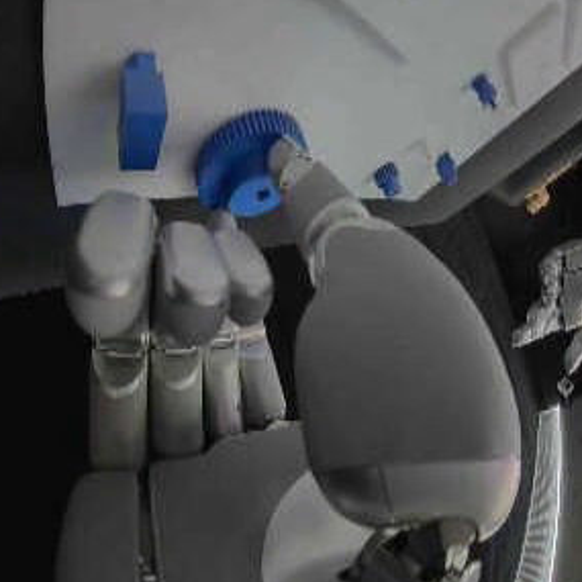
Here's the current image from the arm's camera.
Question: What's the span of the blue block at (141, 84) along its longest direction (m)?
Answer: About 0.031 metres.

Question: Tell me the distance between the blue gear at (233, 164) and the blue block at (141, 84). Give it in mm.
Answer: It comes to 58 millimetres.

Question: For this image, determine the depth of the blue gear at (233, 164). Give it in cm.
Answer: 12.1 centimetres, roughly.

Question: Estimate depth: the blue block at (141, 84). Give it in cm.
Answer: It's 6.6 centimetres away.

